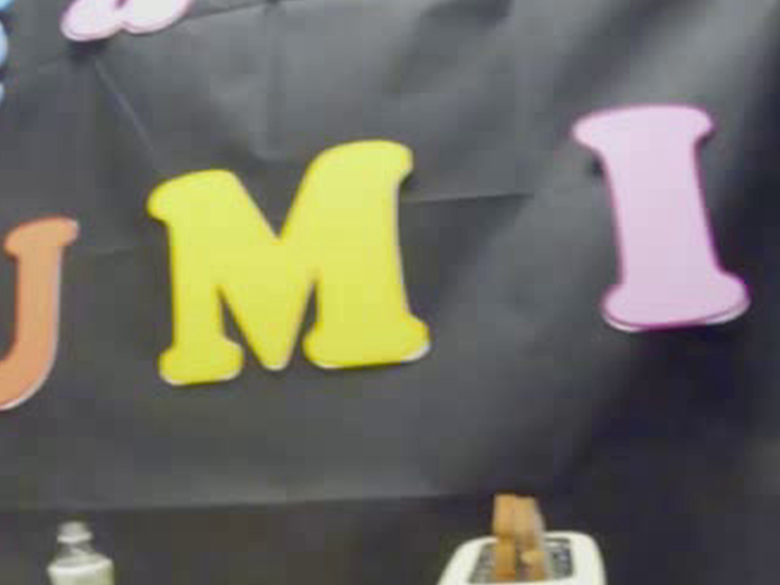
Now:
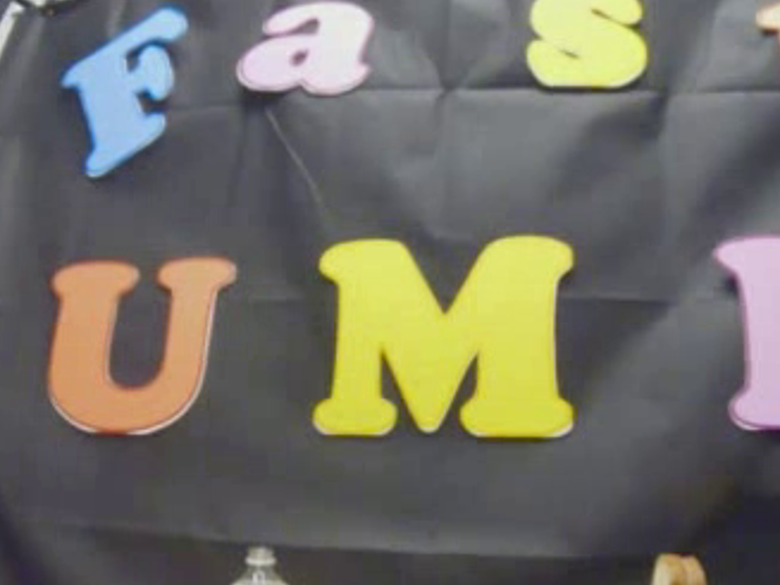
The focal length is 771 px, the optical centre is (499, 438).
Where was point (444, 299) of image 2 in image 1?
[277, 223]
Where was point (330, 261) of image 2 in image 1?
[159, 201]
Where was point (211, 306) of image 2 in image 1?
[56, 267]
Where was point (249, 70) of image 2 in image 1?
[73, 22]
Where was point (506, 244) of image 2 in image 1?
[336, 154]
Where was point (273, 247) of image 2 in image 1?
[109, 196]
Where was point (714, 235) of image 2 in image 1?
[573, 114]
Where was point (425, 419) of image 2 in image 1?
[271, 356]
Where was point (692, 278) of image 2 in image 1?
[552, 164]
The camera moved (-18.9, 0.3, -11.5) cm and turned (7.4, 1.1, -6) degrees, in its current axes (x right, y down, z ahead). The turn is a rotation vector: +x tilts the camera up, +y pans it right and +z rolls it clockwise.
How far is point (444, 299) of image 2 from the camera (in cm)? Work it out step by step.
Same point in image 1: (277, 223)
Lens distortion: too large to triangulate
Depth by eye: about 102.3 cm
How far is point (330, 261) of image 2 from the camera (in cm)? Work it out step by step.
Same point in image 1: (159, 201)
Lens distortion: too large to triangulate
Depth by eye: about 103.3 cm
